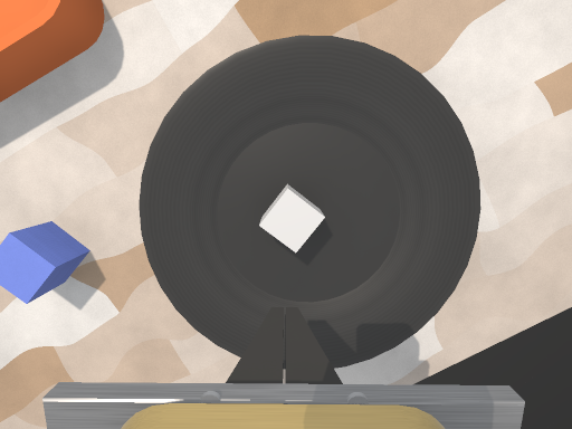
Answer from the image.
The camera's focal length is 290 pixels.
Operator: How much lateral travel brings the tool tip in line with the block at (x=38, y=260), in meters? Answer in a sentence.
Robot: Measured left/right from the fingertips, the block at (x=38, y=260) sits 0.141 m to the left.
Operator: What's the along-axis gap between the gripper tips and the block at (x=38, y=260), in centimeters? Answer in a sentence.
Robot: Only counting the approach direction, the block at (x=38, y=260) is forward of the fingertip plane by 3.9 cm.
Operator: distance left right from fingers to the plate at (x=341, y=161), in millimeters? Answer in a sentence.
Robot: I need to move sideways to line up with the plate at (x=341, y=161), and the move is 35 mm to the right.
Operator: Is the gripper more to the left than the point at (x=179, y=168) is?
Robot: No.
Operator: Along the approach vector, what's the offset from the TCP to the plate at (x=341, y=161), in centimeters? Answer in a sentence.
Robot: The fingertips would draw level with the plate at (x=341, y=161) after a forward move of 6.6 cm.
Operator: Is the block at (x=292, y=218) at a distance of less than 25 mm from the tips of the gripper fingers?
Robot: No.
